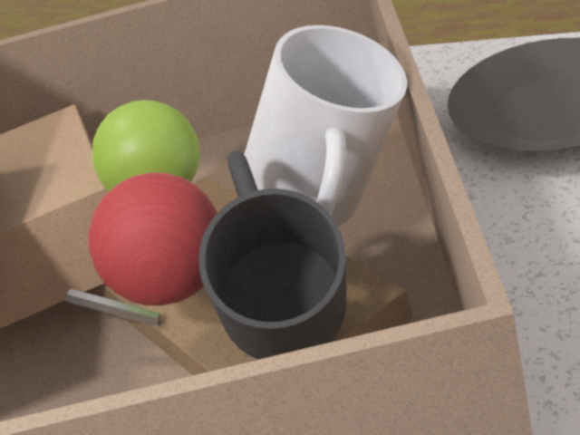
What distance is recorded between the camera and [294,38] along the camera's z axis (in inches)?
23.09

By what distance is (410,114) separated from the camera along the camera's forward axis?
616 millimetres

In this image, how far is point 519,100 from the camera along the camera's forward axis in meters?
0.753

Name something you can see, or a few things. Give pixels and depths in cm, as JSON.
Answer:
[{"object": "mug", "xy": [274, 268], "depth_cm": 58.1}]

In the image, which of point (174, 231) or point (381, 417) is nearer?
point (381, 417)

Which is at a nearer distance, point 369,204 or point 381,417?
point 381,417

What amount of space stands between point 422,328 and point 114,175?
241 mm

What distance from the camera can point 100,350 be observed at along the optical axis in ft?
2.131

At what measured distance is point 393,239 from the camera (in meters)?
0.665

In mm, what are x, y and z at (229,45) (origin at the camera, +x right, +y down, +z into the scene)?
(-44, -126, 775)

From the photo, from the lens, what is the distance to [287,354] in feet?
1.431

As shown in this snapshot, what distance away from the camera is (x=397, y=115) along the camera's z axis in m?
0.771

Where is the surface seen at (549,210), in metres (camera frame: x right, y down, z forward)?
(0.161, -0.004, 0.656)

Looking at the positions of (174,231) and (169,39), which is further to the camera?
(169,39)

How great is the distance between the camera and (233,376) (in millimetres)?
434

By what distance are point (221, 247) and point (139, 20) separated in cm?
27.7

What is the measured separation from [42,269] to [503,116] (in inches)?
13.14

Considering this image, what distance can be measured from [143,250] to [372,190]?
0.225m
